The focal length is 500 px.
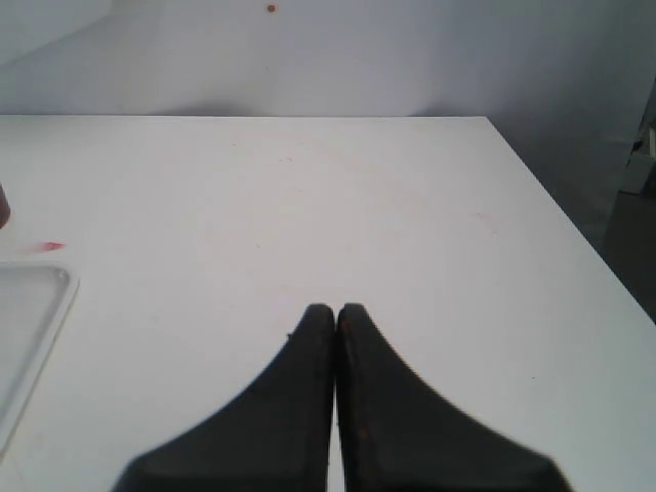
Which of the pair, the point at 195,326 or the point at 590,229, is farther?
the point at 590,229

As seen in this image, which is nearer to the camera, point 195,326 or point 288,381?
point 288,381

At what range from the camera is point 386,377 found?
0.271ft

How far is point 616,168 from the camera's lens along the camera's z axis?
0.755m

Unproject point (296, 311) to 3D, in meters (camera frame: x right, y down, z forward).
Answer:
(-0.023, 0.063, 0.372)

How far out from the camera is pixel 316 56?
0.647 m

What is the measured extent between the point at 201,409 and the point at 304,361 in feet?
0.787

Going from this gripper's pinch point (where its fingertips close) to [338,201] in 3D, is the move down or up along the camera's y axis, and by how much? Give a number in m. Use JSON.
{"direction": "up", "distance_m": 0.058}

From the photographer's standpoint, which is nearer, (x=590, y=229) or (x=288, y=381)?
(x=288, y=381)

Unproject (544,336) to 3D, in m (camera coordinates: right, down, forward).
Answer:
(0.154, 0.078, 0.361)

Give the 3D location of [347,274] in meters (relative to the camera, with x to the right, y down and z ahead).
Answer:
(0.016, 0.039, 0.410)

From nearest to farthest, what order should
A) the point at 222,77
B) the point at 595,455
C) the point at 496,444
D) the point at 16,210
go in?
the point at 496,444
the point at 595,455
the point at 16,210
the point at 222,77

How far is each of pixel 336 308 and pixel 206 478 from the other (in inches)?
12.88

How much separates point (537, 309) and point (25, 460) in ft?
1.134

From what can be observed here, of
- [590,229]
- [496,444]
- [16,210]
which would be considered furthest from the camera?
[590,229]

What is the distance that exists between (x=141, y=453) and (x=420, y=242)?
10.84 inches

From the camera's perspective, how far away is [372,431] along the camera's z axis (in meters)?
0.065

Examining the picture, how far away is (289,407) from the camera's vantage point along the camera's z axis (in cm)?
7.2

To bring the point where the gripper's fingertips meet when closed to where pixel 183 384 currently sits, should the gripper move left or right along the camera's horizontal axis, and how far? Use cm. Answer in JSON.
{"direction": "left", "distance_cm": 9.1}

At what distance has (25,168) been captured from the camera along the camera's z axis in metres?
0.538

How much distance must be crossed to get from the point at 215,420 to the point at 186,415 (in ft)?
0.832

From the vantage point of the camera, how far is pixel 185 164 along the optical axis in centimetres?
55.8

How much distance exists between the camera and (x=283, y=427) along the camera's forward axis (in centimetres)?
6.6

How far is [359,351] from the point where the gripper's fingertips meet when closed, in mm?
30

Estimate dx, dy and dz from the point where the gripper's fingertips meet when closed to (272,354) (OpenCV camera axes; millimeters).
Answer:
(-39, 52, 218)

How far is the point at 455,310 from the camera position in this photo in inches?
14.95

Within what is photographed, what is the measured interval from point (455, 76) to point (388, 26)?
0.372ft
